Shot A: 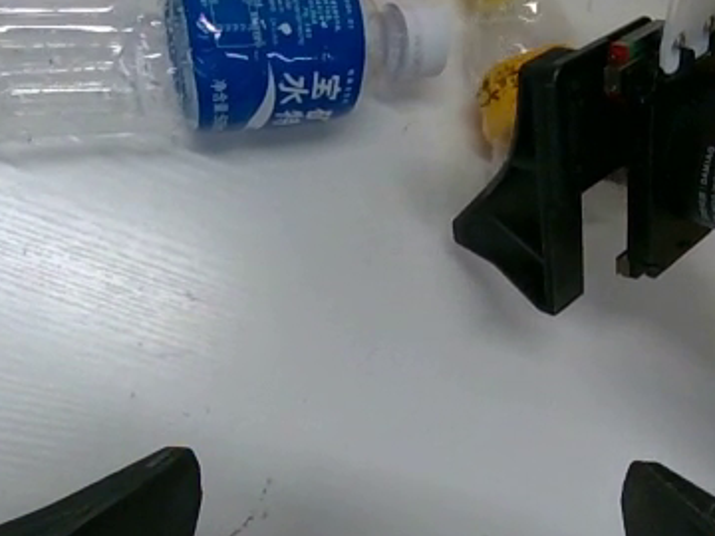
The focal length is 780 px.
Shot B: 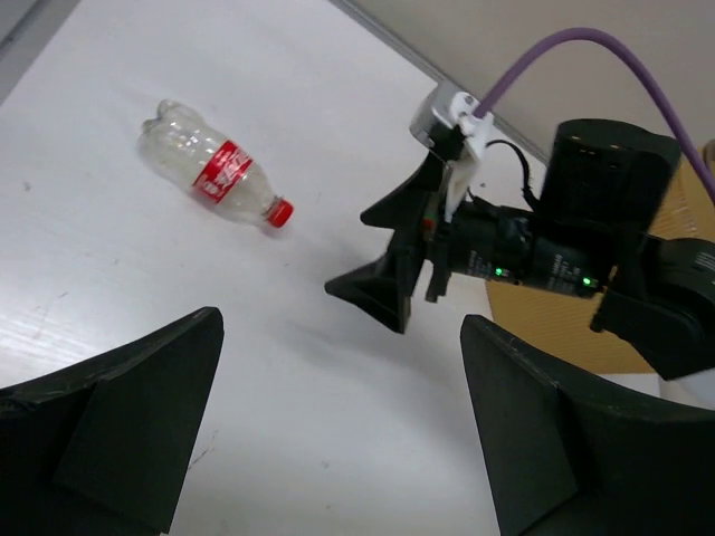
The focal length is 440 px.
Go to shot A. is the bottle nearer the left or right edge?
left
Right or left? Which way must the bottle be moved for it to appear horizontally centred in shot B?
right
